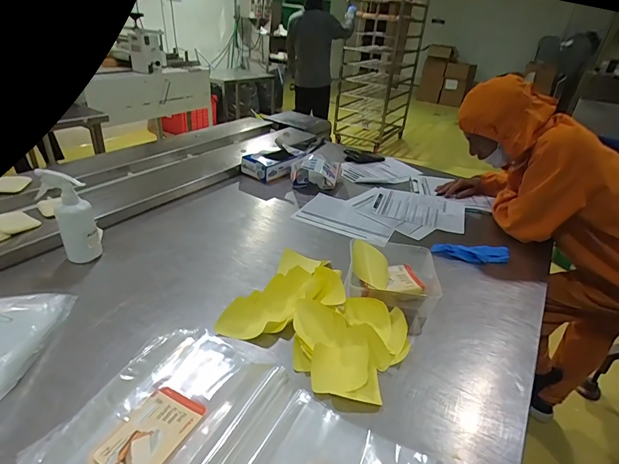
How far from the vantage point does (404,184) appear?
1.383 m

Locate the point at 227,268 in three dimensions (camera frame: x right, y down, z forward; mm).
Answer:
(-195, 86, 894)

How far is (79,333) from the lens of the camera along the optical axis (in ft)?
2.252

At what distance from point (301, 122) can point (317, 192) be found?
0.713 m

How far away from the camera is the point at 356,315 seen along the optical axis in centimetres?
76.1

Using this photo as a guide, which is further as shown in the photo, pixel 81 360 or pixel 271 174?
pixel 271 174

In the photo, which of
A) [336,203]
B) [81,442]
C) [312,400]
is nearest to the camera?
[81,442]

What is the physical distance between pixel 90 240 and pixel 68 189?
12.1 cm

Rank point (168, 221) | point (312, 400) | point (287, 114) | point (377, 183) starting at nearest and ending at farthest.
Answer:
point (312, 400) < point (168, 221) < point (377, 183) < point (287, 114)

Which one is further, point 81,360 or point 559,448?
point 559,448

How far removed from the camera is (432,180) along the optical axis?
4.508 feet

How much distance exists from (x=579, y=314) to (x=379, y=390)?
3.016ft

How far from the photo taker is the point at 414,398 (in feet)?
2.029

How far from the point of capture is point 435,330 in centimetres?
75.7

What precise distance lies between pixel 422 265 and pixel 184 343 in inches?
22.18

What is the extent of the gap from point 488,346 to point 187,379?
0.556 meters

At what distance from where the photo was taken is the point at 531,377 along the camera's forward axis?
677mm

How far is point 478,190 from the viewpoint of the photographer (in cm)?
126.6

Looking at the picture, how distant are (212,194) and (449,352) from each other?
829 mm

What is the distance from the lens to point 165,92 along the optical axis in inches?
98.48

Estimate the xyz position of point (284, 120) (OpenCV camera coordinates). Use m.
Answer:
(-0.127, -0.557, 1.882)

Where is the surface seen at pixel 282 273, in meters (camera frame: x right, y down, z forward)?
(-0.058, 0.089, 0.799)

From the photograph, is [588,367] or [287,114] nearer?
[588,367]
